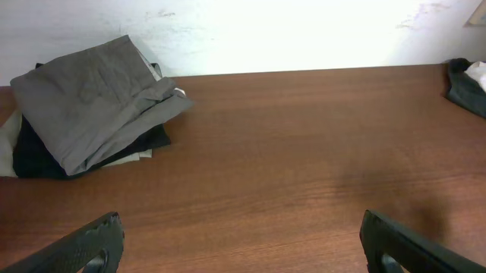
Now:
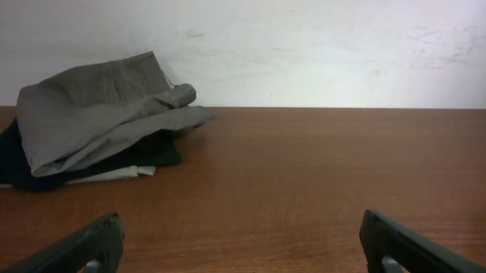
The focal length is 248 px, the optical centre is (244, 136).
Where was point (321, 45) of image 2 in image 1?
[285, 17]
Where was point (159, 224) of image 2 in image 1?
[164, 196]
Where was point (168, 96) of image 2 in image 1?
[153, 93]
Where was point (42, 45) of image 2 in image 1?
[12, 29]
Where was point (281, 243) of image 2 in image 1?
[246, 203]
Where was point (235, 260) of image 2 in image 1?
[217, 217]
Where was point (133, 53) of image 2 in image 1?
[107, 33]
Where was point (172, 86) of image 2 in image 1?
[150, 67]
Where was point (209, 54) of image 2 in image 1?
[182, 31]
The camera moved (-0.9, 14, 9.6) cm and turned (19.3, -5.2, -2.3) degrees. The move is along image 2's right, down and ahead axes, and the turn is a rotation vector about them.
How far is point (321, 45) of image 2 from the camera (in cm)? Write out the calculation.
Same point in image 1: (285, 17)
Lens distortion: small
Corrected for the turn = (285, 17) rotated by (-19.3, 5.2, 2.3) degrees = (307, 109)
Disparity in y = 109 − 45 = 64 px
Pixels from centre = 109 − 136 = -27 px
Depth = (focal length × move down − pixels from centre × move ahead) ÷ disparity = (248 × 14 − (-27) × 9.6) ÷ 64 = (3472 − (-259.2)) ÷ 64 = 3731.2 ÷ 64 = 58.3 cm
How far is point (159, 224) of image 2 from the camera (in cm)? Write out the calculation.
Same point in image 1: (164, 196)
Lens distortion: small
Corrected for the turn = (164, 196) rotated by (-19.3, 5.2, 2.3) degrees = (174, 290)
Disparity in y = 290 − 224 = 66 px
Pixels from centre = 290 − 136 = 154 px
Depth = (focal length × move down − pixels from centre × move ahead) ÷ disparity = (248 × 14 − 154 × 9.6) ÷ 66 = (3472 − 1478.4) ÷ 66 = 1993.6 ÷ 66 = 30.2 cm
